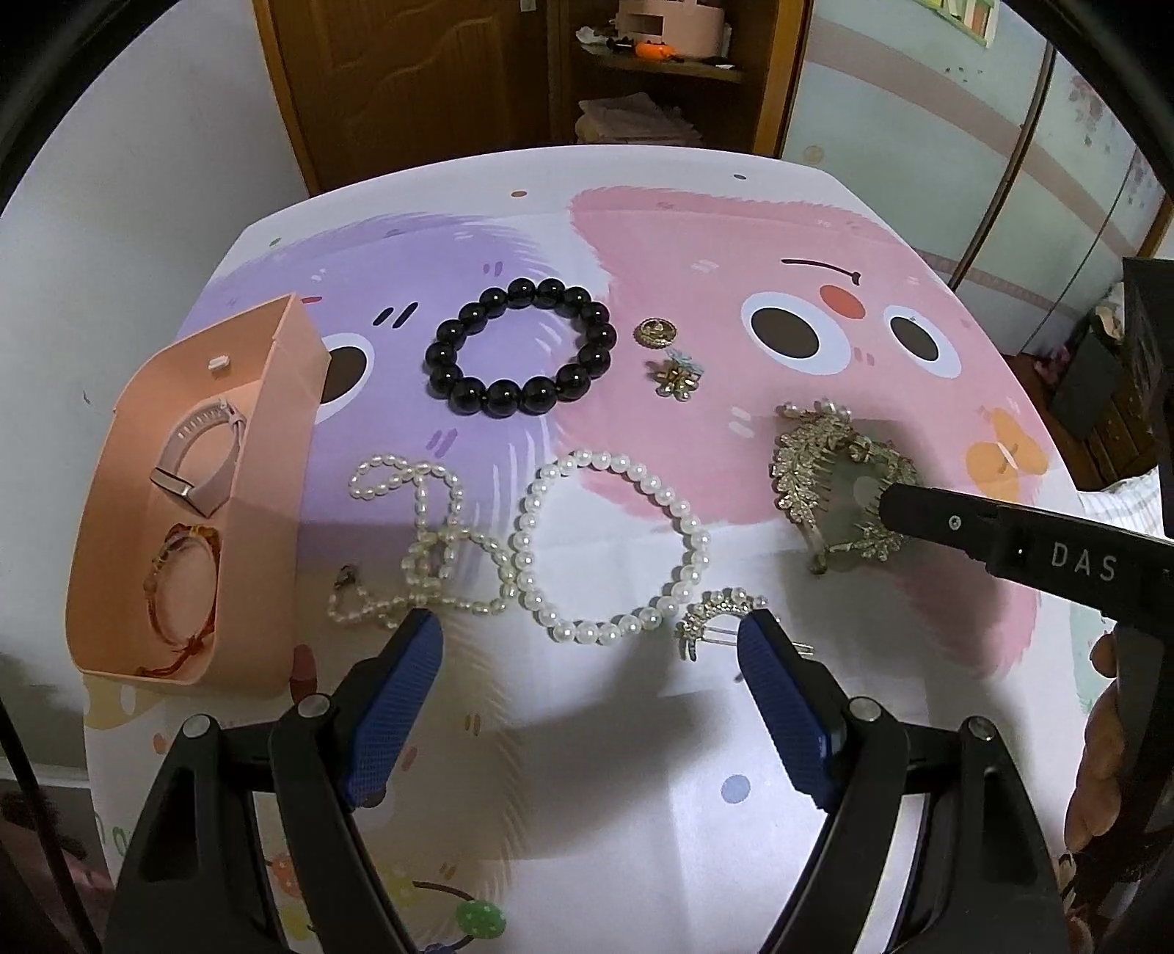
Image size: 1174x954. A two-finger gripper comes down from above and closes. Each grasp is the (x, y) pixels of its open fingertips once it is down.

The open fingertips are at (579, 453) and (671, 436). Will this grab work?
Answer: No

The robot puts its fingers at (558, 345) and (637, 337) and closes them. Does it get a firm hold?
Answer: Yes

